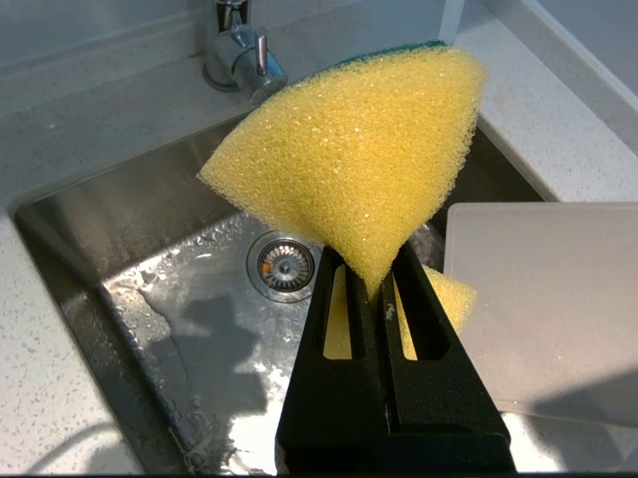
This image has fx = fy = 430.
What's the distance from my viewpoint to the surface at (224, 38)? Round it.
37 centimetres
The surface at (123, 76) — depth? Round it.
45 centimetres
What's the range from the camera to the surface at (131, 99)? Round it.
44 centimetres
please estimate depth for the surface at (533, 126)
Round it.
48 centimetres
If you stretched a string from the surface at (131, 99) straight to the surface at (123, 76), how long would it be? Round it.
3 centimetres
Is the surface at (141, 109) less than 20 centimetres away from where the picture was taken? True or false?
false
